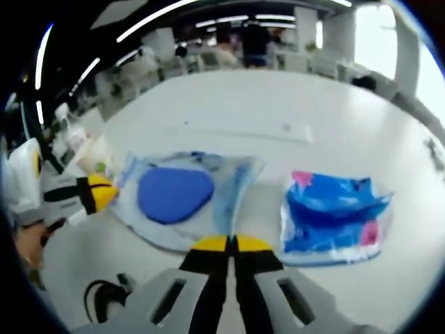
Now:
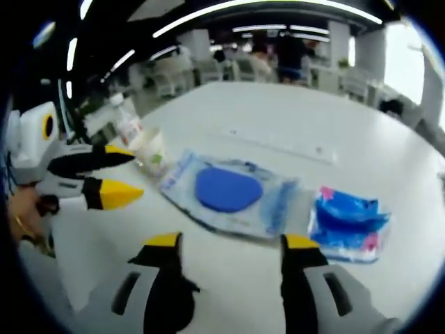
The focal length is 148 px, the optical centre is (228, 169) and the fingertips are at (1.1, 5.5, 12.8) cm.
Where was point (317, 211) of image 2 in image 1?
[290, 206]
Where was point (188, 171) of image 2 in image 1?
[132, 178]
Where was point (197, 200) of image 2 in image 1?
[142, 212]
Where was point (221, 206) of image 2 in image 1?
[166, 216]
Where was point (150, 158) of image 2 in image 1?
[94, 168]
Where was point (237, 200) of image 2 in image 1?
[184, 205]
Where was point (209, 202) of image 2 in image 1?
[153, 213]
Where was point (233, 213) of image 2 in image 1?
[182, 224]
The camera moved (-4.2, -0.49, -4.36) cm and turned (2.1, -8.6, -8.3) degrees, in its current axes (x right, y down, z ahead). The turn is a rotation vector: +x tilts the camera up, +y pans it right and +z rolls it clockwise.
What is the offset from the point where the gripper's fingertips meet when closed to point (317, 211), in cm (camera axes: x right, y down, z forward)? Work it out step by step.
Match in image 1: (290, 206)
Lens distortion: too large to triangulate
Depth by eye ≈ 14.6 cm
Right of the camera ≈ 10.4 cm
Down from the camera ≈ 4.9 cm
From the fingertips = (right, down, depth) − fingertips = (10.4, 4.9, 14.6) − (1.1, 5.5, 12.8) = (9.3, -0.6, 1.8) cm
Between the fingers? no
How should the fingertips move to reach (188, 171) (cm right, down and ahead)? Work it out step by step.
Match in image 1: (132, 178)
Lens distortion: too large to triangulate
Depth by eye ≈ 26.0 cm
Right of the camera ≈ -7.2 cm
Down from the camera ≈ 0.3 cm
From the fingertips = (right, down, depth) − fingertips = (-7.2, 0.3, 26.0) − (1.1, 5.5, 12.8) = (-8.3, -5.2, 13.2) cm
Between the fingers? no
